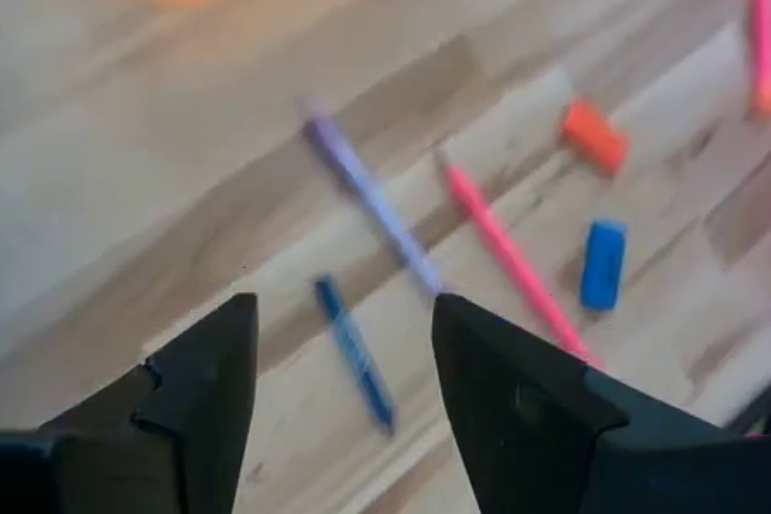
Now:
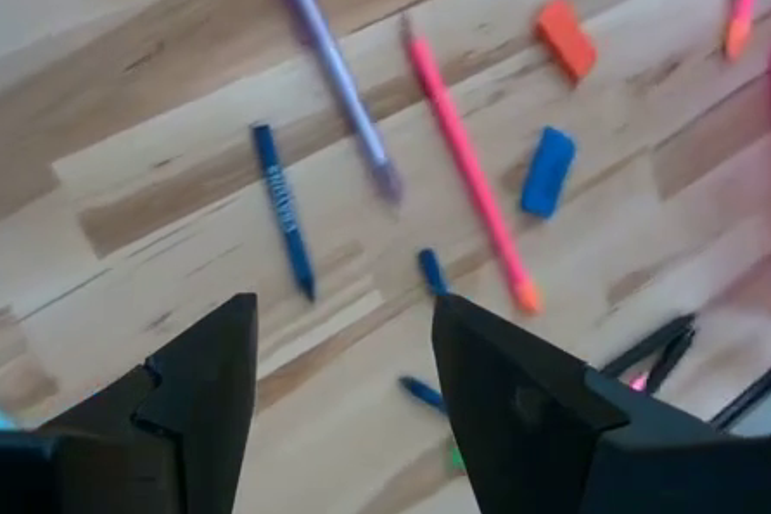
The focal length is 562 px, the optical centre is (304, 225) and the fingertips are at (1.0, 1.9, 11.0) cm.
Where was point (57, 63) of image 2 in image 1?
[138, 257]
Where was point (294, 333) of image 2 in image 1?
[381, 465]
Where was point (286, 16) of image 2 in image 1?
[328, 176]
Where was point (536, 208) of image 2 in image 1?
[598, 300]
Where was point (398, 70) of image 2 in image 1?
[438, 199]
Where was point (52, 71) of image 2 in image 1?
[134, 266]
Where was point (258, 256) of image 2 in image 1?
[336, 399]
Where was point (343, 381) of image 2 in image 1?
[435, 507]
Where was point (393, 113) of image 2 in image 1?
[440, 240]
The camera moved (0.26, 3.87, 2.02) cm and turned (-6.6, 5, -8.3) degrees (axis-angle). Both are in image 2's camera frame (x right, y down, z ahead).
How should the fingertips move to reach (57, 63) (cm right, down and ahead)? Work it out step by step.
Match in image 1: (138, 257)
Lens distortion: small
With the camera's turn undone = (138, 257) rotated by (6.6, -5, 8.3) degrees = (84, 164)
Parallax in y = 164 - 63 = 101 px
Pixels from centre = 164 - 225 = -61 px
Depth = (focal length * move down - pixels from centre * move ahead) / parallax = (562 * 3.87 - (-61) * 2.02) / 101 = (2174.94 - (-123.22)) / 101 = 2298.16 / 101 = 22.8 cm
Right of the camera = (x - centre x) * depth / focal length = (57 - 304) * 22.8 / 562 = -10.0 cm
Down from the camera = (y - centre y) * depth / focal length = (63 - 225) * 22.8 / 562 = -6.6 cm
Offset = (right, down, depth) - fingertips = (-10.0, -6.6, 22.8) - (1.0, 1.9, 11.0) = (-11.0, -8.5, 11.8) cm
Would the fingertips close on that exact spot? no
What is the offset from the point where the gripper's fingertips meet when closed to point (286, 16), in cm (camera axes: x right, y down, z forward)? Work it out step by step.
Match in image 1: (328, 176)
Lens distortion: small
With the camera's turn undone = (328, 176) rotated by (6.6, -5, 8.3) degrees = (291, 111)
Parallax in y = 111 - 16 = 95 px
Pixels from centre = 111 - 225 = -114 px
Depth = (focal length * move down - pixels from centre * move ahead) / parallax = (562 * 3.87 - (-114) * 2.02) / 95 = (2174.94 - (-230.28)) / 95 = 2405.22 / 95 = 25.3 cm
Right of the camera = (x - centre x) * depth / focal length = (286 - 304) * 25.3 / 562 = -0.8 cm
Down from the camera = (y - centre y) * depth / focal length = (16 - 225) * 25.3 / 562 = -9.4 cm
Offset = (right, down, depth) - fingertips = (-0.8, -9.4, 25.3) - (1.0, 1.9, 11.0) = (-1.8, -11.3, 14.3) cm
Would the fingertips close on that exact spot? no
